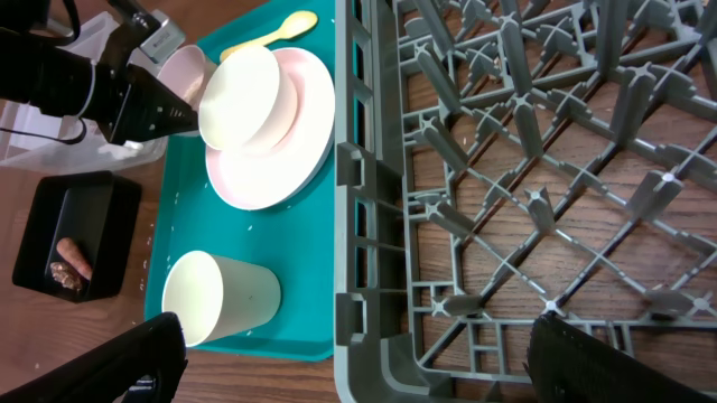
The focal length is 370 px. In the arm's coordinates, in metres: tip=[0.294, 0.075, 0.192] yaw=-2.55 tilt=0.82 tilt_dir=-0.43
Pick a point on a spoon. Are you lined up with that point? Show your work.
Spoon: pixel (303, 20)
Going straight down, the gripper lands at: (472, 310)
Gap right in the picture ≈ -0.184 m
Gap up in the picture ≈ 0.319 m
Picture right, in the arm's axes = (cos(yaw), sin(yaw)) = (cos(-2.55), sin(-2.55)) = (-0.830, -0.558)
Picture up, in the arm's axes = (-sin(yaw), cos(yaw)) = (0.558, -0.830)
Move = gap right × picture right + gap up × picture up = -0.184 × (-0.830, -0.558) + 0.319 × (0.558, -0.830) = (0.331, -0.162) m
Goal = tip + move = (0.294, 0.075) + (0.331, -0.162) = (0.625, -0.087) m
Distance to move = √(0.331² + (-0.162)²) = 0.369 m
Lined up (within 0.02 m)? 0.369 ≥ 0.02, so no
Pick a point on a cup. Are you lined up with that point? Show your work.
Cup: pixel (222, 291)
Going straight down, the gripper lands at: (472, 310)
Gap right in the picture ≈ -0.188 m
Gap up in the picture ≈ 0.009 m
Picture right, in the arm's axes = (cos(yaw), sin(yaw)) = (cos(-2.55), sin(-2.55)) = (-0.830, -0.558)
Picture up, in the arm's axes = (-sin(yaw), cos(yaw)) = (0.558, -0.830)
Move = gap right × picture right + gap up × picture up = -0.188 × (-0.830, -0.558) + 0.009 × (0.558, -0.830) = (0.161, 0.097) m
Goal = tip + move = (0.294, 0.075) + (0.161, 0.097) = (0.455, 0.172) m
Distance to move = √(0.161² + 0.097²) = 0.188 m
Lined up (within 0.02 m)? 0.188 ≥ 0.02, so no
